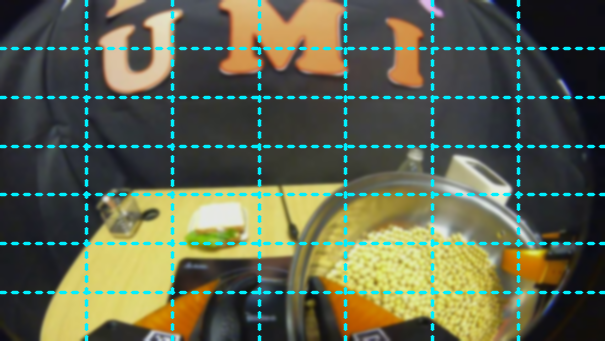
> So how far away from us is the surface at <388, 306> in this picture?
Approximately 134mm.
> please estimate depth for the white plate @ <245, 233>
446mm or so.
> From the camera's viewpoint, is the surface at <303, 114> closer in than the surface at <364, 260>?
No.
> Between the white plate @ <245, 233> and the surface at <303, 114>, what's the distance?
About 423mm.
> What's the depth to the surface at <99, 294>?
Its depth is about 202mm.
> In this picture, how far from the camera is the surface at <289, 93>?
The depth is 594mm.
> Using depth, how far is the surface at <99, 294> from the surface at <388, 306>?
Around 483mm, point to point.
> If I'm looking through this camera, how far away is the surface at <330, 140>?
Depth: 699mm.
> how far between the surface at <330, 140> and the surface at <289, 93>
roughly 217mm
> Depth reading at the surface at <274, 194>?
Roughly 631mm.
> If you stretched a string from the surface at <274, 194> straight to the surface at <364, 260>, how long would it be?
I get 471mm.
